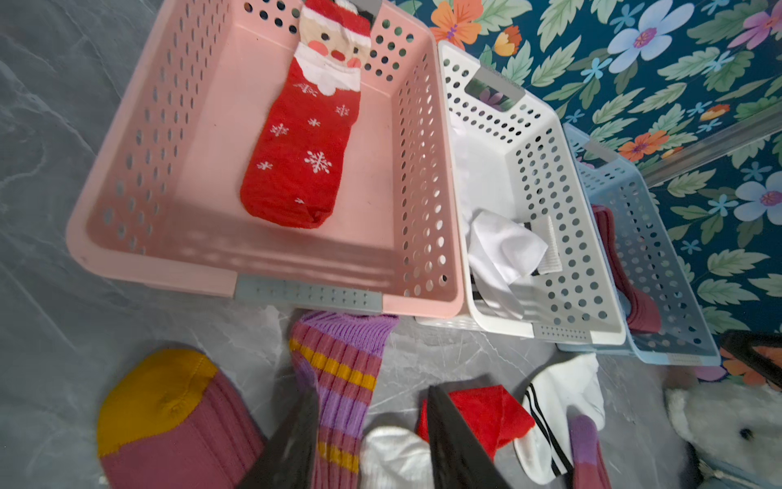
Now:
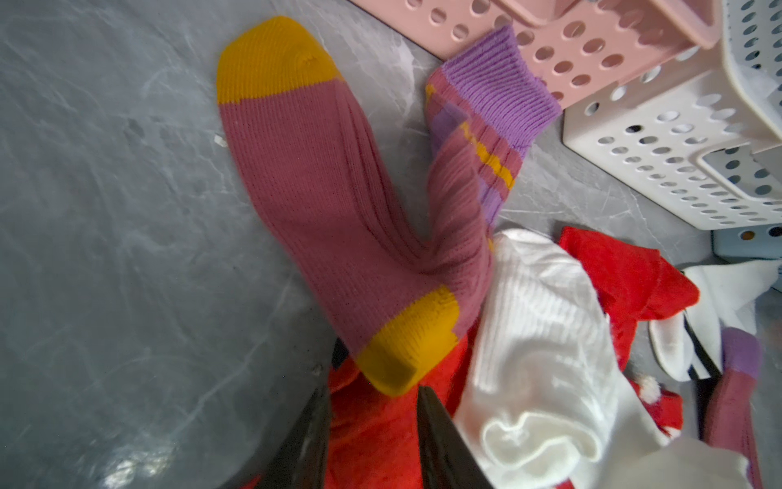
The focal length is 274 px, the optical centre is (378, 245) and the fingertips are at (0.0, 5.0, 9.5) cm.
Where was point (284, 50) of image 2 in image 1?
[153, 402]
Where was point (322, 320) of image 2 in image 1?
out of view
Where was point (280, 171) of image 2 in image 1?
out of view
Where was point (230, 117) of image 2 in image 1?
[111, 464]
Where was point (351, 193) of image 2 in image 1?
[226, 479]
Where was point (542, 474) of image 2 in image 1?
out of view
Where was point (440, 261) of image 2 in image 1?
out of view
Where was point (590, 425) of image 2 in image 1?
out of view
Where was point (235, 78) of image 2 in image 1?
[113, 430]
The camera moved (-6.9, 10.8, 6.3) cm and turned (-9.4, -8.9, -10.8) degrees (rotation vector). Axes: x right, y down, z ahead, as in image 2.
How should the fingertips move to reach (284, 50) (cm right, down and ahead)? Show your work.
Match in image 1: (153, 402)
Lens distortion: small, but non-square pixels can throw off triangulation
Estimated depth: about 11.5 cm
Right of the camera: about -4.0 cm
Down from the camera: about -7.7 cm
From the fingertips = (right, down, depth) - fingertips = (-4.0, -7.7, 11.5) - (0.0, 5.0, 9.5) = (-4.0, -12.7, 2.0) cm
If I closed now, would that point be between the fingertips? no
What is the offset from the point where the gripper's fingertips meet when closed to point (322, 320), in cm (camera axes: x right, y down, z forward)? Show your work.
Match in image 1: out of view, so can't triangulate
Estimated depth: about 12.6 cm
Right of the camera: about -2.6 cm
Down from the camera: about 3.2 cm
From the fingertips = (right, down, depth) - fingertips = (-2.6, 3.2, 12.6) - (0.0, 5.0, 9.5) = (-2.6, -1.8, 3.1) cm
If I closed now, would that point be between the fingertips? no
